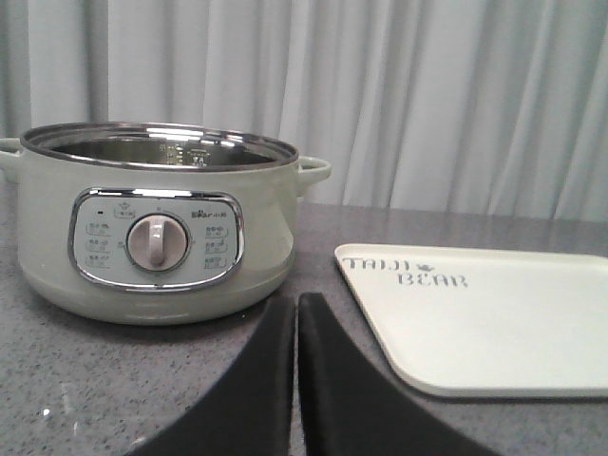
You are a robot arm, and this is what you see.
[request] What is the depth value of the electric pot at (157, 242)? Answer in a sentence.
[reply] Its depth is about 12.6 inches.
[request] How far does the spot at pixel (66, 313) lie from the point of view of this shot? Answer in a sentence.
[reply] It's 15.3 inches away.
[request] How far is the spot at pixel (547, 263) from where the picture was taken? Tell me briefly.
[reply] Depth: 23.7 inches.
[request] Range to the spot at pixel (457, 38)? Answer in a sentence.
[reply] It's roughly 29.4 inches from the lens.
[request] Say which is nearer to the lens: the spot at pixel (342, 257) or the spot at pixel (382, 393). Tell me briefly.
[reply] Closer: the spot at pixel (382, 393)
[request] Report the depth value at the spot at pixel (179, 194). Answer in a sentence.
[reply] The spot at pixel (179, 194) sits about 12.9 inches away.
[request] Tell me the distance from the viewpoint to the spot at pixel (435, 183). Answer in a sentence.
[reply] It's roughly 32.2 inches from the lens.
